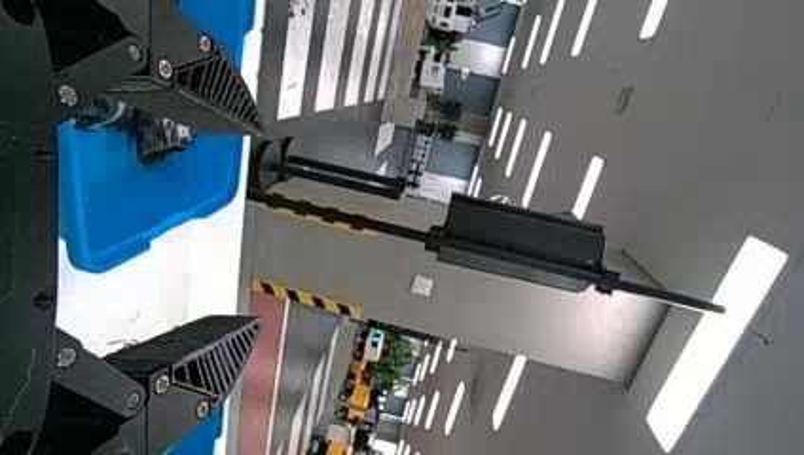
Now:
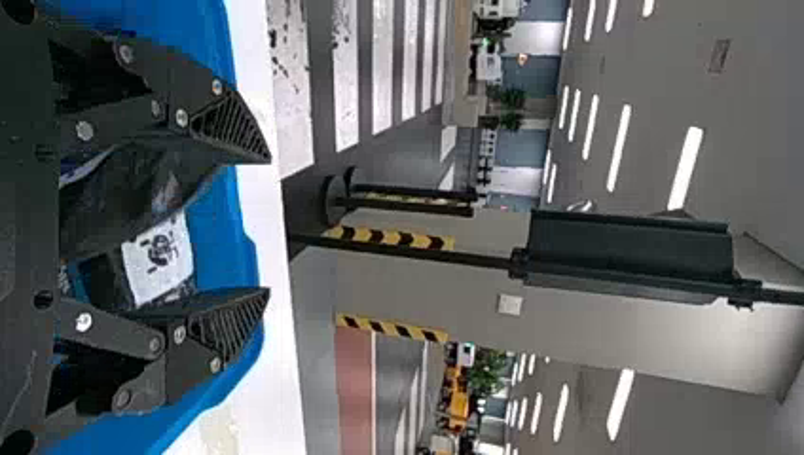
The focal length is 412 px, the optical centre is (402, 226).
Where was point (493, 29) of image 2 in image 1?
[443, 40]
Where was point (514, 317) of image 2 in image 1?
[424, 297]
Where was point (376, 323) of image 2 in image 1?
[292, 291]
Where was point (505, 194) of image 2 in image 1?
[431, 200]
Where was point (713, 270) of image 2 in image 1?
[587, 261]
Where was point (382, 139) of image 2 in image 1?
[322, 118]
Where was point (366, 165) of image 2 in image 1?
[304, 141]
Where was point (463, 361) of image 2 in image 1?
[369, 355]
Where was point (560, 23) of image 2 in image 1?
[503, 49]
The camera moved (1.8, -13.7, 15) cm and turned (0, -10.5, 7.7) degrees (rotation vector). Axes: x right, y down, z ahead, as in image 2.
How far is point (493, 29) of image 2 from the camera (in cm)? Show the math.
In image 1: (443, 40)
Lens distortion: small
Corrected for the turn = (443, 40) rotated by (0, 10.5, -7.7) degrees = (495, 25)
Disparity in y = 25 - 29 = -4 px, too small to triangulate
Estimated depth ≈ 978.8 cm
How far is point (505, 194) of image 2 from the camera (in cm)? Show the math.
In image 1: (431, 200)
Lens distortion: small
Corrected for the turn = (431, 200) rotated by (0, 10.5, -7.7) degrees = (505, 190)
Disparity in y = 190 - 194 = -4 px, too small to triangulate
Estimated depth ≈ 1359.7 cm
